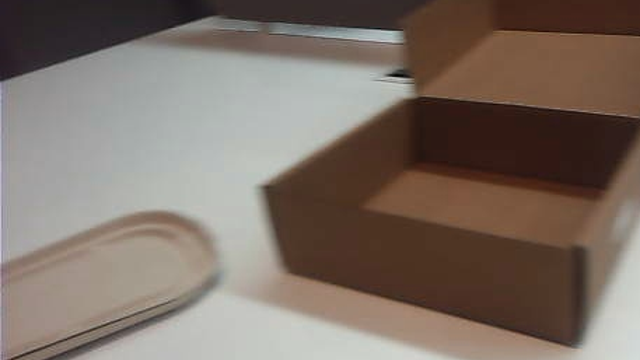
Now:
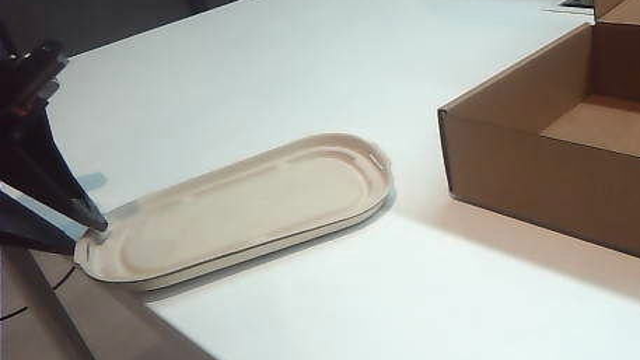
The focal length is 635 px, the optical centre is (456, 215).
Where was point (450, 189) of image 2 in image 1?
[279, 264]
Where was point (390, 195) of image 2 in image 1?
[216, 273]
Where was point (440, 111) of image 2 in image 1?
[263, 187]
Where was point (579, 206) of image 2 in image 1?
[403, 273]
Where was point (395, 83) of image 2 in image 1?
[222, 154]
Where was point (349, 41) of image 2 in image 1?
[171, 110]
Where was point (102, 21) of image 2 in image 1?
out of view
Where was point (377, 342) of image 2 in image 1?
out of view
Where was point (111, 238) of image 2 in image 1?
out of view
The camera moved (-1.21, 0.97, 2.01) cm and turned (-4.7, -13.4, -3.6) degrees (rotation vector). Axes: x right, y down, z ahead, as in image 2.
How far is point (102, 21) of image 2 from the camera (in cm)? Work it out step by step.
Match in image 1: out of view, so can't triangulate
Depth ≈ 131.4 cm
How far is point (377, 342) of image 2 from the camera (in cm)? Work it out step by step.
Match in image 1: out of view, so can't triangulate
Depth ≈ 31.6 cm
